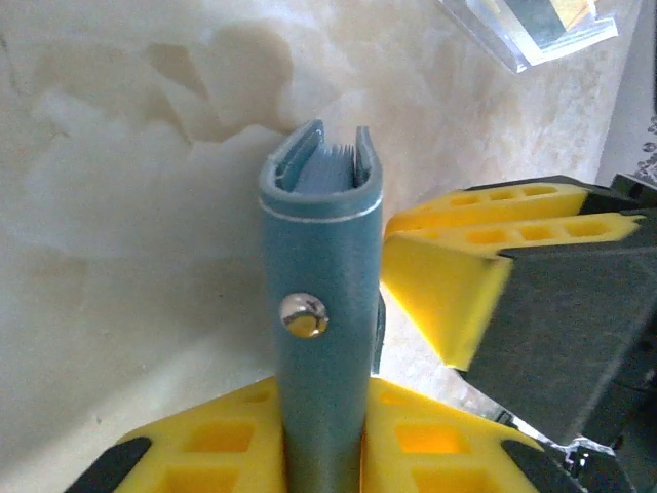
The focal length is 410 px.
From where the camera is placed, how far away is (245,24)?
94 mm

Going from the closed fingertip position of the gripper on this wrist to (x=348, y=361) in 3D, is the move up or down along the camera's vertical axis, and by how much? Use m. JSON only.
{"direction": "up", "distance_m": 0.018}

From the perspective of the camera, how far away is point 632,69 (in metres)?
0.53

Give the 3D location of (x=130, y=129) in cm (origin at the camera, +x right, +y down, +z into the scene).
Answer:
(-3.9, -2.4, 8.1)

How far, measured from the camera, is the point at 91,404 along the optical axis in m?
0.09

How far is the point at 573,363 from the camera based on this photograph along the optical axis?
0.318 ft

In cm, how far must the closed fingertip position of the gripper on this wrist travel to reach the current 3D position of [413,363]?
14.1

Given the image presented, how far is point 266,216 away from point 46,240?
5.1cm

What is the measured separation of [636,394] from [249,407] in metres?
0.10

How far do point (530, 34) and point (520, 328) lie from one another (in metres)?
0.16

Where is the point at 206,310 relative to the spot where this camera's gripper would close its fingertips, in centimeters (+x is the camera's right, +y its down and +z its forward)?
(-3.1, -1.8, 1.3)

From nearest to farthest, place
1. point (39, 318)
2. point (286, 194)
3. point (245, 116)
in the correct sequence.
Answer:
1. point (286, 194)
2. point (39, 318)
3. point (245, 116)

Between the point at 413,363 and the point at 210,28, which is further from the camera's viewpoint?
the point at 413,363

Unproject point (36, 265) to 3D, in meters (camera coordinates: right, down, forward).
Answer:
(-0.053, 0.003, 0.074)

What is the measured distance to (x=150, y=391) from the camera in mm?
99

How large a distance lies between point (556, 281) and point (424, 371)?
0.532 ft

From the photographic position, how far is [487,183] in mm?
237

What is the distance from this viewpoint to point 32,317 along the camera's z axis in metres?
0.08

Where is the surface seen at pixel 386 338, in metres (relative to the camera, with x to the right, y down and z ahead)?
(0.031, 0.042, 0.192)

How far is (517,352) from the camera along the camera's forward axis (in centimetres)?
10.0

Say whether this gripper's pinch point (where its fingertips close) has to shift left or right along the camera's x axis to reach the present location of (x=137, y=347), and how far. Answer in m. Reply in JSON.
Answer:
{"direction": "left", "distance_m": 0.044}

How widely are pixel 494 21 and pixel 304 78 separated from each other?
0.12 m

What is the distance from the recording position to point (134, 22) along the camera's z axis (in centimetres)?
7.7

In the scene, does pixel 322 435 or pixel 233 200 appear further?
pixel 233 200

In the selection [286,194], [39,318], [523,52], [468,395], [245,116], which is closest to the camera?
[286,194]

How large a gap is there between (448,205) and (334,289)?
9.6cm

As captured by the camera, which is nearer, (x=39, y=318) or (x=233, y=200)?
(x=39, y=318)
